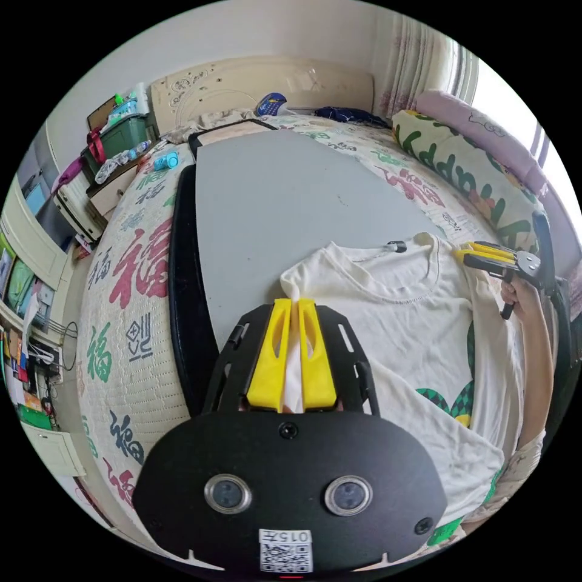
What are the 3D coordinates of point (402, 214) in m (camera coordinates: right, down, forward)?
(0.302, -0.228, 0.383)

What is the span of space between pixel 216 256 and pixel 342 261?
0.774ft

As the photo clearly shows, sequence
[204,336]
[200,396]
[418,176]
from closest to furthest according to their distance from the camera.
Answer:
[200,396]
[204,336]
[418,176]

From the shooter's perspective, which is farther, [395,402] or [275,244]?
[275,244]

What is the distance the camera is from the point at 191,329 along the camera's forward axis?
24.1 centimetres

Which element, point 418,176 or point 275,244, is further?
point 418,176

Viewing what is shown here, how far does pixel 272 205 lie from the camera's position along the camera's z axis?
0.375 meters

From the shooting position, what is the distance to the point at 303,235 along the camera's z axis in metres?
0.328

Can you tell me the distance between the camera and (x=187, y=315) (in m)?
0.251

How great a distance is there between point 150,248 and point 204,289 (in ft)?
0.856

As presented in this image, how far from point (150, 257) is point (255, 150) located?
0.654m

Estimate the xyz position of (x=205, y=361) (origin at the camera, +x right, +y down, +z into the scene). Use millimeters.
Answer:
(-130, 94, 221)

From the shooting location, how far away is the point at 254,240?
0.321 m

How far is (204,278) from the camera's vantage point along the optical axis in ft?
0.923

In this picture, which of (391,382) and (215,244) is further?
(215,244)

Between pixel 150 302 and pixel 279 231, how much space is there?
306 millimetres

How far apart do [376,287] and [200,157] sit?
0.955 m

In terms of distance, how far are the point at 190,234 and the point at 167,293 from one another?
14.7 cm

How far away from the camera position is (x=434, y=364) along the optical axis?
211 mm

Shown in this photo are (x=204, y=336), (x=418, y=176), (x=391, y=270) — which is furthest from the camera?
(x=418, y=176)

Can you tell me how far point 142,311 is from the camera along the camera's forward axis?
267 millimetres

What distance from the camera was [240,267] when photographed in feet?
0.957

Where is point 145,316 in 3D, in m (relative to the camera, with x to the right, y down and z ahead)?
(-0.293, 0.039, 0.261)
